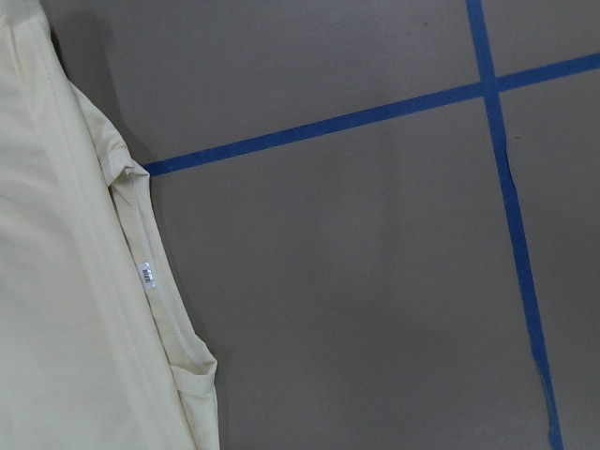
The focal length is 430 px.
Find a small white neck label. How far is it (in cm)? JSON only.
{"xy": [144, 271], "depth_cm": 33.0}
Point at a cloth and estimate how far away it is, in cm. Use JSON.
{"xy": [107, 366], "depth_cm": 33.9}
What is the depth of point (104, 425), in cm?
34.5
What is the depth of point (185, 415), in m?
0.34
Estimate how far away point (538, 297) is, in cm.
30.7
